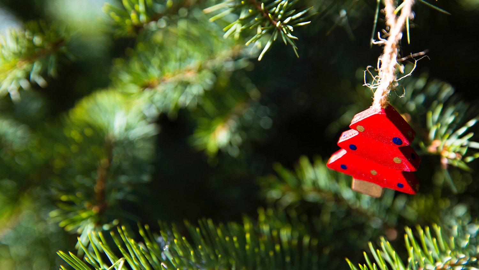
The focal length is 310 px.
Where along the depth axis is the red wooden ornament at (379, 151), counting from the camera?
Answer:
5.9 in or so.
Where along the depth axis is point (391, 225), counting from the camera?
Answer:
8.6 in or so.
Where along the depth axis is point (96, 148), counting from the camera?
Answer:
8.6 in or so.
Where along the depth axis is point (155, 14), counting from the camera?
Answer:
7.7 in or so.
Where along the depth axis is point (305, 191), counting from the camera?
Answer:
8.8 in or so.
